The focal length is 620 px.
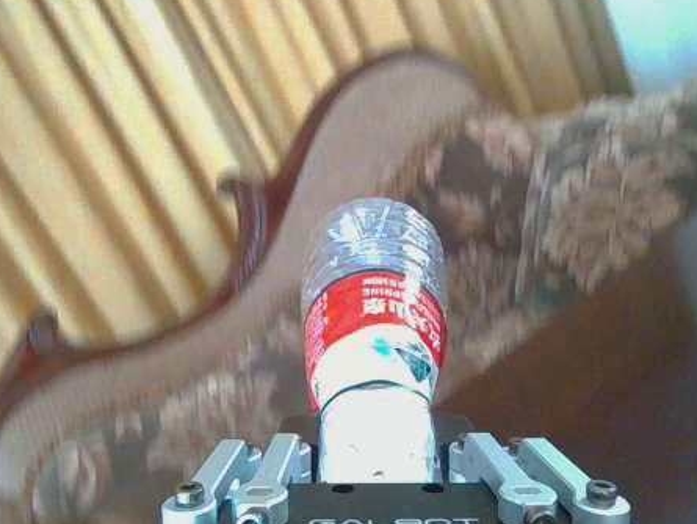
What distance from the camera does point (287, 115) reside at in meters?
2.219

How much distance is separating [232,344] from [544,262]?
741 millimetres

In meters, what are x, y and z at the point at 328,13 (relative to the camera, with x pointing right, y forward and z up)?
(-0.073, 2.231, 0.884)

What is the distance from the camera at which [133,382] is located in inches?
56.11

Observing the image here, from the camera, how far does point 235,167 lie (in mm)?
2040

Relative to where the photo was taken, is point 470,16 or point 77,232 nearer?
point 77,232

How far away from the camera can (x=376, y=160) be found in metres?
1.645

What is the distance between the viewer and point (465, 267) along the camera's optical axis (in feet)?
4.818

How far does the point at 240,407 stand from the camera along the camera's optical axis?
1.330 meters

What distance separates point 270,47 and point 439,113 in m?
0.777

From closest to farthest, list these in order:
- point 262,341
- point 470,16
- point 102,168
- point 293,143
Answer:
point 262,341 < point 293,143 < point 102,168 < point 470,16

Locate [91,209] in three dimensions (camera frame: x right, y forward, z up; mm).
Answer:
(-804, 1925, 163)

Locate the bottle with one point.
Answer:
[371, 316]

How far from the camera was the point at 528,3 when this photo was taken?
8.462 ft

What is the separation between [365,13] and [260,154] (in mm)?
668

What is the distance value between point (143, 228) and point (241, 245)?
0.561 metres

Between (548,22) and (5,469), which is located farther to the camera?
(548,22)

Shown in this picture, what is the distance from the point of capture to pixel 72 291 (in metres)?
1.937
